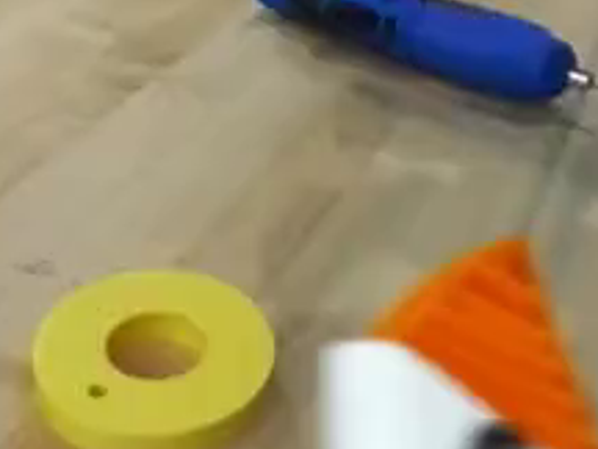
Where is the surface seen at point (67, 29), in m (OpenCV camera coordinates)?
(-0.138, -0.118, 0.615)

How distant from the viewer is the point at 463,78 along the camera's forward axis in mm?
576

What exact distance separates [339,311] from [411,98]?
0.637ft

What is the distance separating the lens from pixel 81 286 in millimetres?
427

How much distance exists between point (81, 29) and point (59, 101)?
0.09 m

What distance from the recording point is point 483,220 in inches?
19.18

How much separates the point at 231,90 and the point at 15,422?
26.0 centimetres

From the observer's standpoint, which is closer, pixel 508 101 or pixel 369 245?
pixel 369 245

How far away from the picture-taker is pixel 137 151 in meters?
0.51

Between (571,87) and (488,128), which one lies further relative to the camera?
(571,87)

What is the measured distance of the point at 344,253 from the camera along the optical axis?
17.99 inches

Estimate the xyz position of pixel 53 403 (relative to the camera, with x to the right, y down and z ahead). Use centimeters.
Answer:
(-8.4, 6.2, 35.4)

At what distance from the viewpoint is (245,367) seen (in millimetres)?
374

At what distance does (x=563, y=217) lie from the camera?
1.623ft

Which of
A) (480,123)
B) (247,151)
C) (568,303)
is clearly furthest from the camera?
(480,123)

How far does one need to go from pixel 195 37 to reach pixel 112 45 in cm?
5.1

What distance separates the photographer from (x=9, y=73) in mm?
567

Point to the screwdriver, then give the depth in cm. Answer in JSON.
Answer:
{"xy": [419, 26], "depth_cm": 57.7}
